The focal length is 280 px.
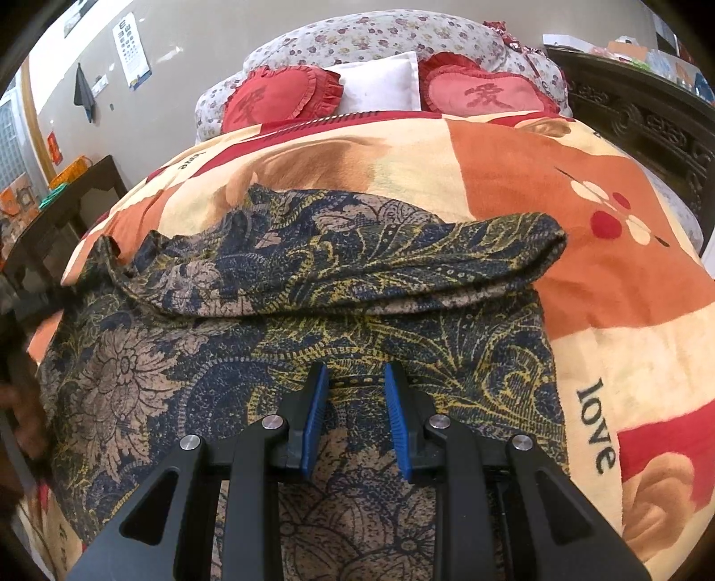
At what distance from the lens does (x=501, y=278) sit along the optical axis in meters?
0.107

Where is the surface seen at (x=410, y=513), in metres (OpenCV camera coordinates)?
(0.019, 0.076, 0.075)

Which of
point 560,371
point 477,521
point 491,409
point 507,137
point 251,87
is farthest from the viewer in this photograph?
point 251,87

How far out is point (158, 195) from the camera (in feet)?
0.920

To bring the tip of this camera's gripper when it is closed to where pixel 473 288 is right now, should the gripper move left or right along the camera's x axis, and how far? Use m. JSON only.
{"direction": "right", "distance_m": 0.049}

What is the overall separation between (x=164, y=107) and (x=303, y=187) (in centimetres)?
150.7

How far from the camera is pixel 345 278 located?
128mm

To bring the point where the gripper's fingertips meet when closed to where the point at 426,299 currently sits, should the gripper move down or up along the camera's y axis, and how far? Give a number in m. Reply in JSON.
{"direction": "up", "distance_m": 0.037}

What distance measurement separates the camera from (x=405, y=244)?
0.128 m

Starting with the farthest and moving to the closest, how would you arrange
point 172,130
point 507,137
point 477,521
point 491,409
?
point 172,130 → point 507,137 → point 491,409 → point 477,521

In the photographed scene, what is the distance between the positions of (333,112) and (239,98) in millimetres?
346

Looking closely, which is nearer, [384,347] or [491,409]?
[491,409]

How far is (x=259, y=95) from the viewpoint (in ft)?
1.822

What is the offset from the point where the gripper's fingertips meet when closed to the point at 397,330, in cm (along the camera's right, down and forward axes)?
(1.7, -2.3, -0.8)

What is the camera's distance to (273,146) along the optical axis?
25.2cm

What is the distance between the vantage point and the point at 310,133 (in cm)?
27.3

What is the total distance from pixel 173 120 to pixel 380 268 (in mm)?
1578

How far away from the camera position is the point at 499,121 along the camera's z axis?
342 millimetres

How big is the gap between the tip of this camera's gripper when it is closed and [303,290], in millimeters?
50

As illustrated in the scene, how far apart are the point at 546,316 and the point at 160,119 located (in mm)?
1718

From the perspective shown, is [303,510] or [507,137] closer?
[303,510]

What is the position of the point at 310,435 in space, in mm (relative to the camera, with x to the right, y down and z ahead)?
(-15, 41, 76)

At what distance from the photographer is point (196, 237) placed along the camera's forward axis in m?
0.214

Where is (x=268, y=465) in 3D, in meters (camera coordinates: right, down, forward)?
(-0.024, 0.044, 0.062)

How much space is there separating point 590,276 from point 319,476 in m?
0.211

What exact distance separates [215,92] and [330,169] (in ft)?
3.116

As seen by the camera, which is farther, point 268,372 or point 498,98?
point 498,98
